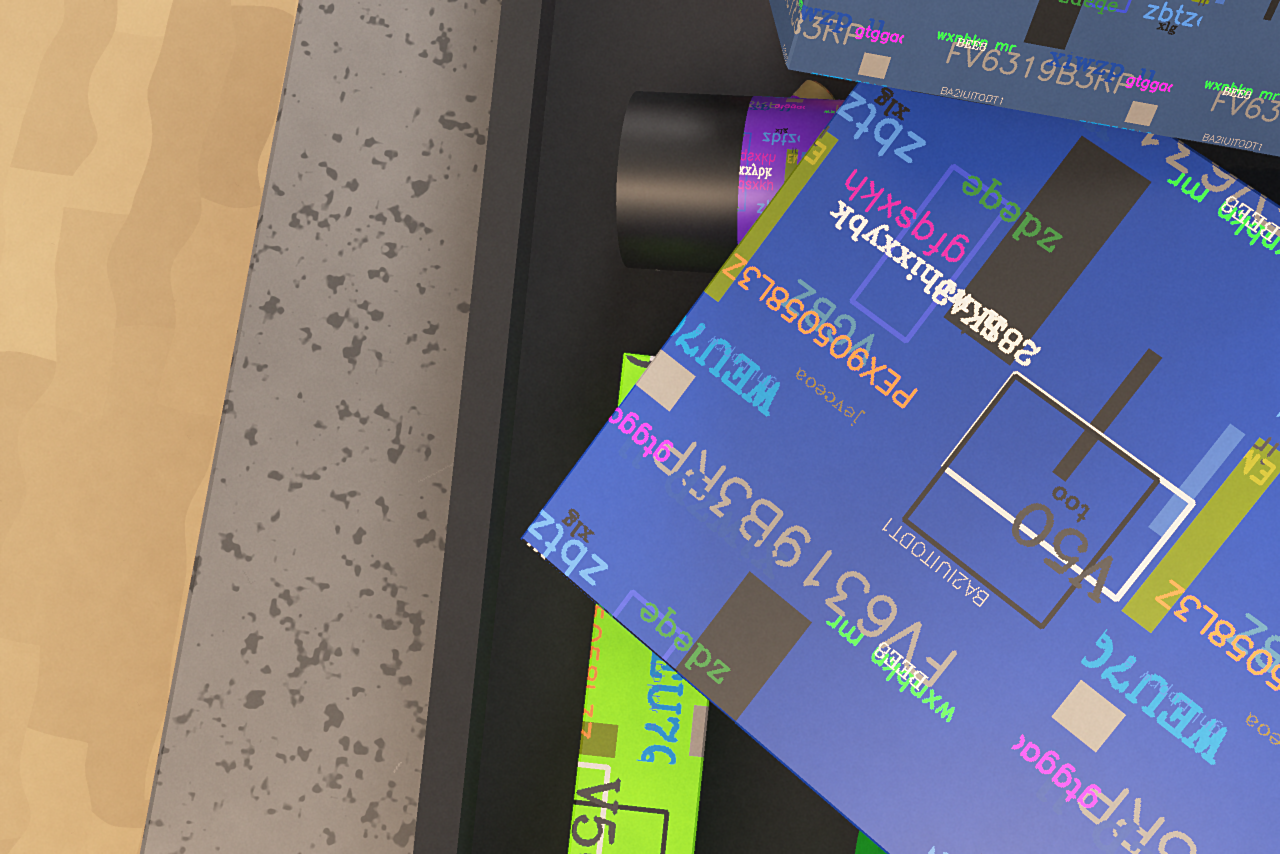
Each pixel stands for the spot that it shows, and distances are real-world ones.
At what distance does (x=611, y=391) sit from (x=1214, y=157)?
0.240 meters

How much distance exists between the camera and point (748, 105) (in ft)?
1.922

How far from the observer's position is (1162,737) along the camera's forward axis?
1.561ft

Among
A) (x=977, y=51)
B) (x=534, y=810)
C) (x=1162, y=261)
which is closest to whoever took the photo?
(x=977, y=51)

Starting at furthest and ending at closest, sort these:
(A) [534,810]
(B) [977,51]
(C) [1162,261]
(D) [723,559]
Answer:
1. (A) [534,810]
2. (D) [723,559]
3. (C) [1162,261]
4. (B) [977,51]

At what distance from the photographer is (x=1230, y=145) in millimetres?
467

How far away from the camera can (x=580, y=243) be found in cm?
64.8

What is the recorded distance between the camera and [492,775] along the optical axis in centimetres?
61.5

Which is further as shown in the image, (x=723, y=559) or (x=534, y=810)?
(x=534, y=810)

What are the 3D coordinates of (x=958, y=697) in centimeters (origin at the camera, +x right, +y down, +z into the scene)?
(8.8, 7.5, 49.4)

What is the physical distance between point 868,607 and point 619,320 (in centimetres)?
18.0

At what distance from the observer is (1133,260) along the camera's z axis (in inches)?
19.29

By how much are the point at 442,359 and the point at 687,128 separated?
129mm

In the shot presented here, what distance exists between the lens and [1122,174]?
0.493 meters

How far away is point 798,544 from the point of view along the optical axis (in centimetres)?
51.3

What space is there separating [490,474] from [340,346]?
0.111m

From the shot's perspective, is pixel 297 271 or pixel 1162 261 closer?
pixel 1162 261

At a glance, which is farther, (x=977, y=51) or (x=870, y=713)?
(x=870, y=713)

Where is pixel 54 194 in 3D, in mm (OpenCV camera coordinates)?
(-512, -203, 1560)

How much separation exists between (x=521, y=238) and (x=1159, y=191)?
0.680 feet

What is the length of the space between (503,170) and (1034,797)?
25.5 centimetres

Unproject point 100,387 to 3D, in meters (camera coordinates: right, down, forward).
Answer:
(-0.463, -0.034, 1.532)

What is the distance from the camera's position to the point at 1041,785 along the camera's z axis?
1.590ft
